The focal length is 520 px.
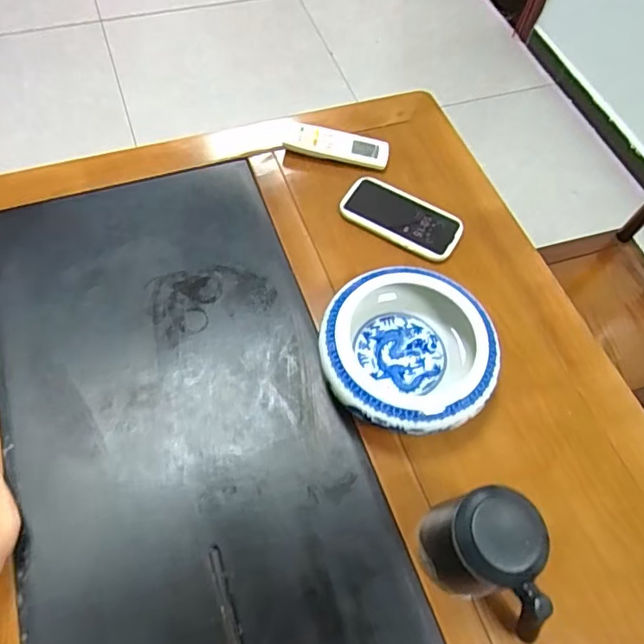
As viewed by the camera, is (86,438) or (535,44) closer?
(86,438)

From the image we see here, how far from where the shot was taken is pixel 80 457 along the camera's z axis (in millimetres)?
573

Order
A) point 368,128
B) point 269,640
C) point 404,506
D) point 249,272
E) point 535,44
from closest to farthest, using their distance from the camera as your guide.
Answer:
1. point 269,640
2. point 404,506
3. point 249,272
4. point 368,128
5. point 535,44

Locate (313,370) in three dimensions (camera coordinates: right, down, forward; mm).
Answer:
(-10, 58, 625)

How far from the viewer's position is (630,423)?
0.617 metres

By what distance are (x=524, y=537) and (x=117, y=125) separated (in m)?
1.778

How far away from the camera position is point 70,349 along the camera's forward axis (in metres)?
0.630

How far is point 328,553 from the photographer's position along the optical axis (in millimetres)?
544

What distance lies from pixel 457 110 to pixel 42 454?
63.73 inches

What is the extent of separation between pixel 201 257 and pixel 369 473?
35.1cm

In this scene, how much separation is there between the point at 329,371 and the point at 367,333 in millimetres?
95

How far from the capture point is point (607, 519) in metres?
0.552

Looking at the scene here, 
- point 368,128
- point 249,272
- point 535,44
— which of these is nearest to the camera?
point 249,272

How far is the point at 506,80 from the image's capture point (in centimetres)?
176.8

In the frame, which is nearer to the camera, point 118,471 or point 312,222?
point 118,471

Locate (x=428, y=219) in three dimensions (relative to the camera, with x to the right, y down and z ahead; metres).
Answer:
(0.144, -0.139, 0.713)

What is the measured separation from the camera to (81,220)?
694 mm

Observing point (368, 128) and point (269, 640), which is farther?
point (368, 128)

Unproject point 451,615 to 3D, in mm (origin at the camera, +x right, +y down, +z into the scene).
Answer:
(126, 286, 512)

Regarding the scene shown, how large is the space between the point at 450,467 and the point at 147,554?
33.1 cm

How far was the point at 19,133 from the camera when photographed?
1.726 metres

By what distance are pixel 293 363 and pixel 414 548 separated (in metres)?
0.242

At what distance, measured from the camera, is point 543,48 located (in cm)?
185.3
